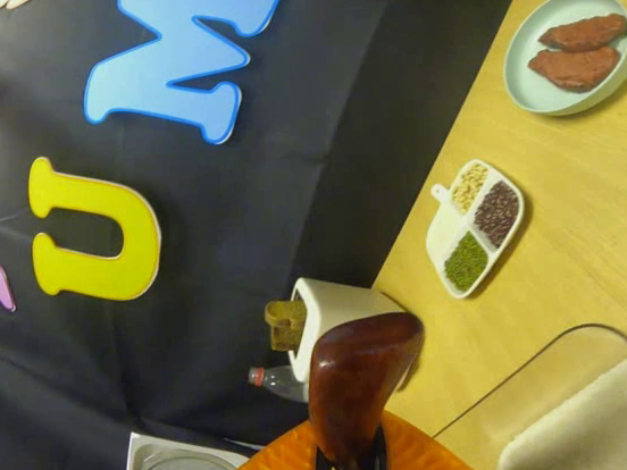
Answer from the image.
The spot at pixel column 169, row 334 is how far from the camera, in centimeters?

75.3 cm

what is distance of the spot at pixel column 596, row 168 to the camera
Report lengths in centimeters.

24.7 cm

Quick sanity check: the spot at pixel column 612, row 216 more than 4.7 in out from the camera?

Yes

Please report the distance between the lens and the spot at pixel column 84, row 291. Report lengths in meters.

0.685 m

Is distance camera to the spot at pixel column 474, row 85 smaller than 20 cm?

No

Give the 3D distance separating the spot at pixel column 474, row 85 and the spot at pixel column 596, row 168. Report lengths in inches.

12.6 in

